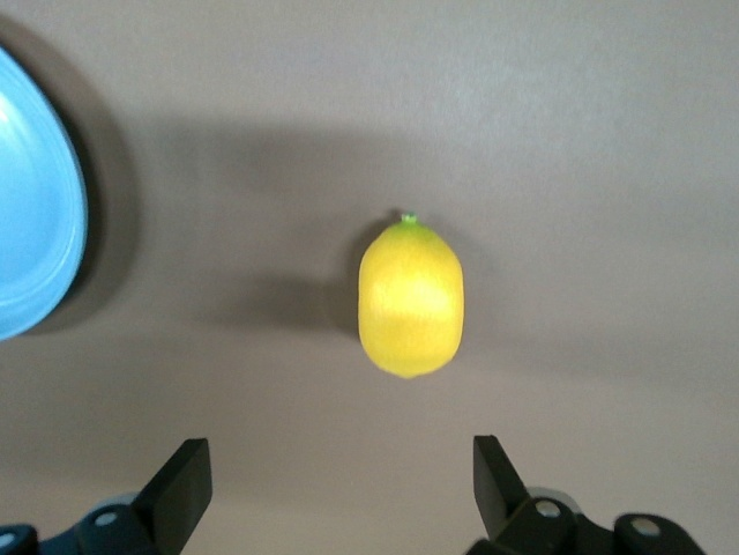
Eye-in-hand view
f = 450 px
Q1. How far left/right must the TCP travel to sit in line with the blue plate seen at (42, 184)?
A) 180 mm to the right B) 180 mm to the left
A1. B

Q2. How far ahead of the fingertips, in the direction they point, is the blue plate?
A) 221 mm B) 155 mm C) 108 mm D) 316 mm
A2. C

Q3. Along the direction of approach, how far does the lemon lie ahead of the tips?
A) 115 mm B) 59 mm
A3. B

Q4. Report the horizontal and vertical correction that brings the gripper in line with the lemon.
A) 31 mm to the left / 49 mm up B) 31 mm to the right / 49 mm up C) 31 mm to the left / 49 mm down D) 31 mm to the right / 49 mm down
A4. B

Q5. In the camera on the hand, the blue plate is how much up or down from the gripper center line?
A) 103 mm down B) 103 mm up
A5. B

